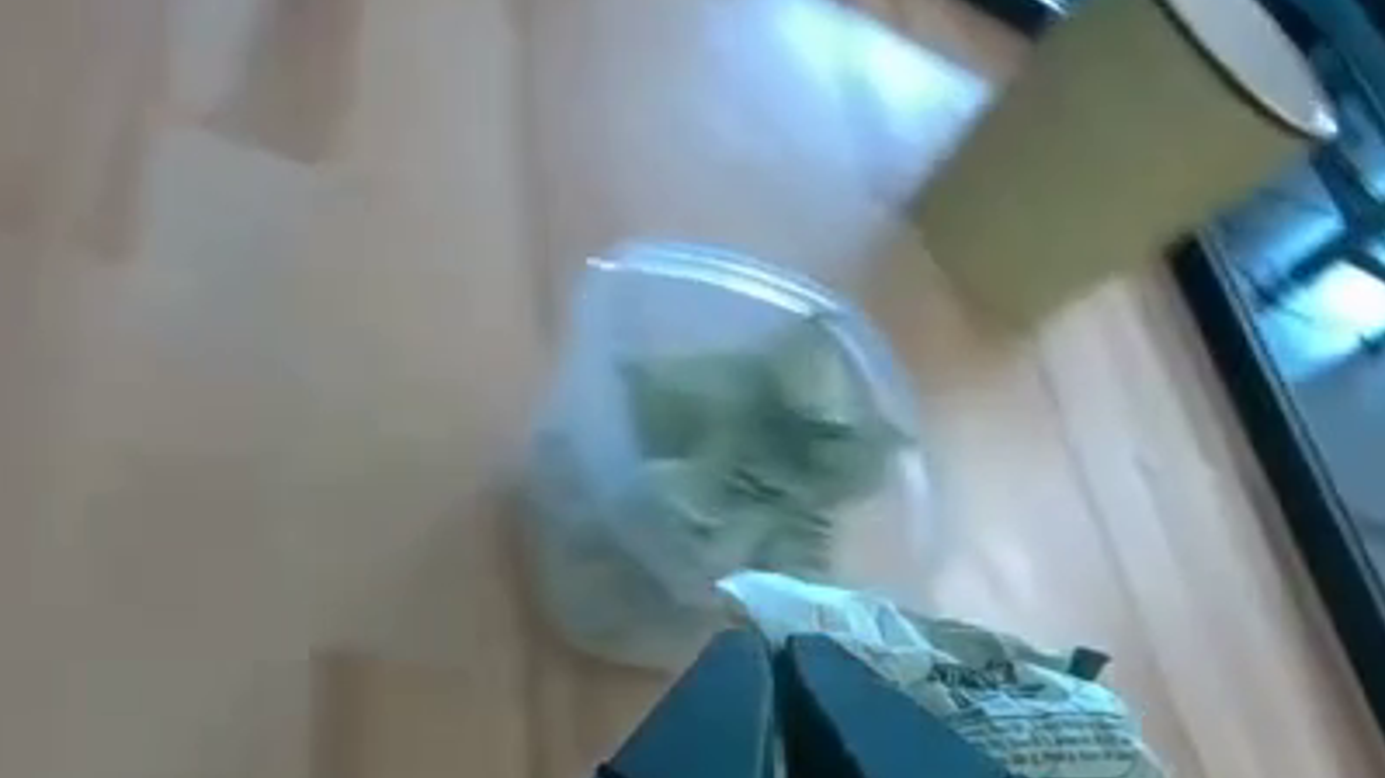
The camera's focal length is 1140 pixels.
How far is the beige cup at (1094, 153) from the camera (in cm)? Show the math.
Real size ≈ 13.9 cm
Edge pixels: (949, 270), (1269, 14)
Size in the image = √((1269 − 949)² + (270 − 14)²) = 410 px
Distance = focal length × real size / size in the image = 1140 × 13.9 / 410 = 38.6 cm
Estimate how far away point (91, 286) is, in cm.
22.6
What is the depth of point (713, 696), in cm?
9.0
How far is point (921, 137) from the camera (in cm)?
47.3
